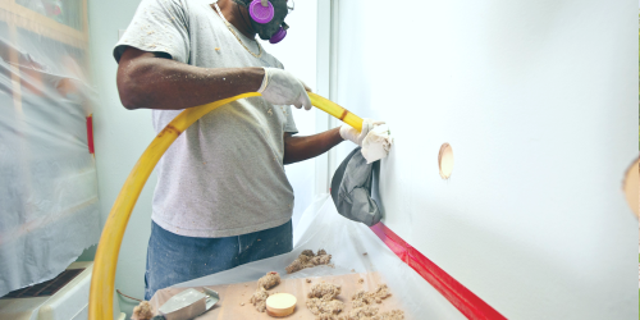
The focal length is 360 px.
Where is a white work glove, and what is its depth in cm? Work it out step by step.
Position in the image: (284, 88)
Edge pixels: (264, 78), (310, 103)
Span in pixels = √((310 − 264)² + (103 − 78)²) = 52 px
Physical span ≈ 14.7 cm
Distance = focal length × physical span / span in pixels = 360 × 14.7 / 52 = 101.8 cm
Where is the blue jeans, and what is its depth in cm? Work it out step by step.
Position in the image: (208, 254)
Edge pixels: (147, 265), (292, 238)
Span in pixels = √((292 − 147)² + (265 − 238)²) = 147 px
Physical span ≈ 47.4 cm
Distance = focal length × physical span / span in pixels = 360 × 47.4 / 147 = 116.1 cm
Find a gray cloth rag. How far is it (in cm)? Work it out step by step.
Position in the image: (355, 190)
Edge pixels: (348, 155), (361, 222)
Span in pixels = √((361 − 348)² + (222 − 155)²) = 68 px
Physical span ≈ 22.0 cm
Distance = focal length × physical span / span in pixels = 360 × 22.0 / 68 = 116.5 cm
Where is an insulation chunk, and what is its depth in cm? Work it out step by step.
Position in the image: (309, 260)
Edge pixels: (286, 268), (330, 255)
Span in pixels = √((330 − 286)² + (268 − 255)²) = 46 px
Physical span ≈ 14.3 cm
Distance = focal length × physical span / span in pixels = 360 × 14.3 / 46 = 111.9 cm
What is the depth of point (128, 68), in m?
0.885
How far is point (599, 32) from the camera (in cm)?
53.2
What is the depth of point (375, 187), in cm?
124.7
